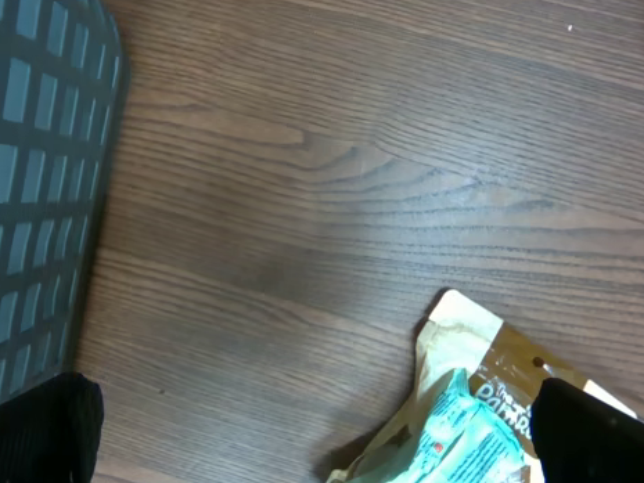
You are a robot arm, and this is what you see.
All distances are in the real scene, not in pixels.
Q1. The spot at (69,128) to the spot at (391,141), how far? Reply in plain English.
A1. As the crow flies, the spot at (69,128) to the spot at (391,141) is 206 mm.

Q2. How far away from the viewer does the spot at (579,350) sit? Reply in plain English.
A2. From the viewpoint of this photo, the spot at (579,350) is 334 mm away.

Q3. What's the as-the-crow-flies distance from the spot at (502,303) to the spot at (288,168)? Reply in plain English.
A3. The actual distance between the spot at (502,303) and the spot at (288,168) is close to 185 mm.

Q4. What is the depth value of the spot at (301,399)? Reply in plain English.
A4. The range from the camera to the spot at (301,399) is 343 mm.

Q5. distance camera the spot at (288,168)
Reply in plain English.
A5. The spot at (288,168) has a depth from the camera of 327 mm.

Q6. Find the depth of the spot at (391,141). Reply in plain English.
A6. The depth of the spot at (391,141) is 324 mm.

